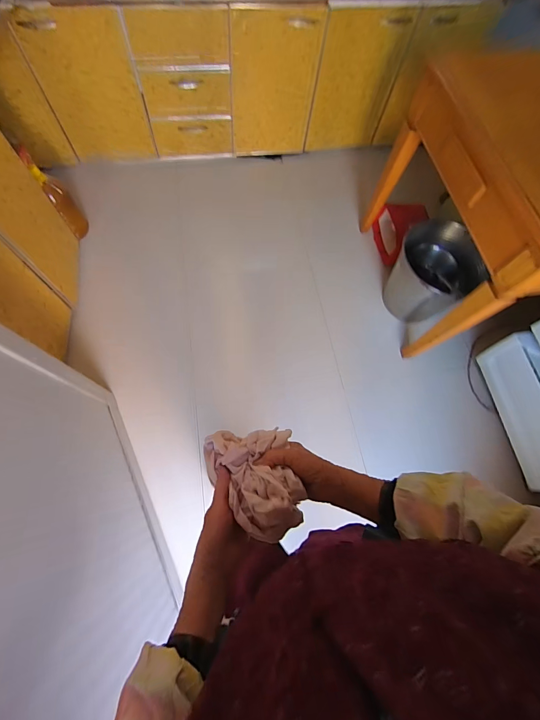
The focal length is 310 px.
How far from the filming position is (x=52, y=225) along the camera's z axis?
1.208 m

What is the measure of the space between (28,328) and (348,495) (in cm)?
117.8

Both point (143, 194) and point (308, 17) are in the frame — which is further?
point (143, 194)

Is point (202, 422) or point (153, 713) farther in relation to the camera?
point (202, 422)

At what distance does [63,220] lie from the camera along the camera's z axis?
4.398 ft

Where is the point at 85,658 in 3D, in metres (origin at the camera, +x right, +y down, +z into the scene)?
(-0.340, 0.545, 0.588)

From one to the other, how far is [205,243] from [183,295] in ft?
1.129

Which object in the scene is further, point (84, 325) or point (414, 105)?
point (84, 325)

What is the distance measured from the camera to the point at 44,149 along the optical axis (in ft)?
4.898

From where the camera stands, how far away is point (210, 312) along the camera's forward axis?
1.322m

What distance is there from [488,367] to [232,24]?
5.948 feet

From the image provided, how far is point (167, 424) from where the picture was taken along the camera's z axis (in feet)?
4.215

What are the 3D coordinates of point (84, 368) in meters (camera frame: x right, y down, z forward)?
(-0.794, 0.031, 1.302)

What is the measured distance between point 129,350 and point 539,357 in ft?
5.144

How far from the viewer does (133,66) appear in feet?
4.285

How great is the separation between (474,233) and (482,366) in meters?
0.670

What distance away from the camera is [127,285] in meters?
1.451

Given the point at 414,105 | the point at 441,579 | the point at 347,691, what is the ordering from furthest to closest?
the point at 414,105 > the point at 441,579 > the point at 347,691

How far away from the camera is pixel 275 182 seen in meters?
1.993

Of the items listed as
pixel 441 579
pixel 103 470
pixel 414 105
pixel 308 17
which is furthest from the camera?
pixel 308 17

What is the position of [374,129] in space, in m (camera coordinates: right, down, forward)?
(0.654, -1.459, 1.894)

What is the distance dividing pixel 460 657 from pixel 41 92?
209.5 centimetres

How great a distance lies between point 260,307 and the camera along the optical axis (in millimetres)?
1341
